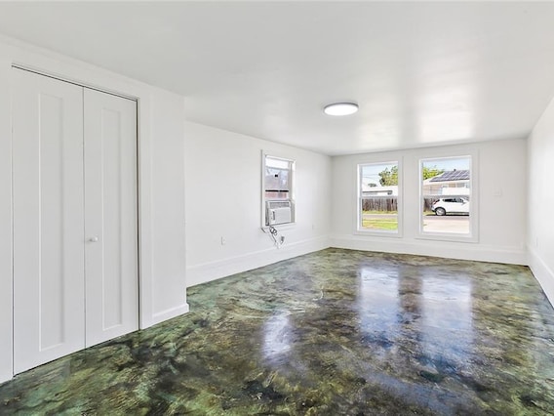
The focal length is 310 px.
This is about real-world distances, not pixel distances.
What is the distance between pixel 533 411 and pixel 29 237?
3419mm

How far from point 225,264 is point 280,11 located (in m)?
3.81

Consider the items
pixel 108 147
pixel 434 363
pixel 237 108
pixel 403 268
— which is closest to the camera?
pixel 434 363

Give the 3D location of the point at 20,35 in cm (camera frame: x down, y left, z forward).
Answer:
(-116, 172, 215)

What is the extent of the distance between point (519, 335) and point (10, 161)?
4.24 metres

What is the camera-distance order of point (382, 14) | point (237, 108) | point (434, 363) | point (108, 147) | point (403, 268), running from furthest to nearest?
point (403, 268), point (237, 108), point (108, 147), point (434, 363), point (382, 14)

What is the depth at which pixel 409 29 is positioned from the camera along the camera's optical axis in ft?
6.42

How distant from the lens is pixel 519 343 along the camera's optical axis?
2.50m

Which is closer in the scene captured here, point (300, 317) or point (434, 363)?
point (434, 363)

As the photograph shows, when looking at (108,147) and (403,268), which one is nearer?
(108,147)

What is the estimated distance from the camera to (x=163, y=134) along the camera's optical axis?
3156 mm

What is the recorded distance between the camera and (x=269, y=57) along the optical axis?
2381 mm

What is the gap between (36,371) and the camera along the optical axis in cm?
227

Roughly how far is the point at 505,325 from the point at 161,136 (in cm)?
380

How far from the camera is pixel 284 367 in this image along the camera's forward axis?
2.24m

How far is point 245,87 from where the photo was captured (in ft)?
9.93

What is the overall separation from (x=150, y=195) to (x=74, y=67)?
118 cm

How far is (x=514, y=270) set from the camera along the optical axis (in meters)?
5.01

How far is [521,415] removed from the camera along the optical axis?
5.49 ft

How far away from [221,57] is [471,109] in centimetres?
307

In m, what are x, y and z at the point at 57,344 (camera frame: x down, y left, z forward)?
(1.05, 1.69, 2.45)

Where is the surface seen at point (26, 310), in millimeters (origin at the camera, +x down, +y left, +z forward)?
(727, 1781, 2278)

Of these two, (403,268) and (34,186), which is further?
(403,268)
